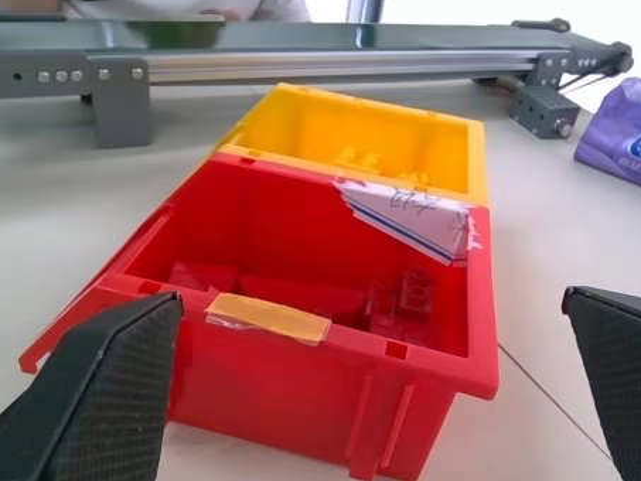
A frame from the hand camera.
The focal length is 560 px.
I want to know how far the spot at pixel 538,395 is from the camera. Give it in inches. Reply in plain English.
Seen from the camera, the spot at pixel 538,395 lies at a depth of 10.9 in.
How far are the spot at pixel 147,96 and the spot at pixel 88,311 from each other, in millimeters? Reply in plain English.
The spot at pixel 147,96 and the spot at pixel 88,311 are 274 mm apart.
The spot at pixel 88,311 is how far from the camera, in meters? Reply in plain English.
From where the picture was taken, the spot at pixel 88,311 is about 0.208 m away.
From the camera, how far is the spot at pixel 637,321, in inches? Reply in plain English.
The camera sees the spot at pixel 637,321 at a depth of 3.2 in.
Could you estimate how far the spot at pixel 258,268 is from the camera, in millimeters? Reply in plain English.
Along the camera's viewing axis, the spot at pixel 258,268 is 299 mm out.
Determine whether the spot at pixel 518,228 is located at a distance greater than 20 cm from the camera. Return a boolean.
true
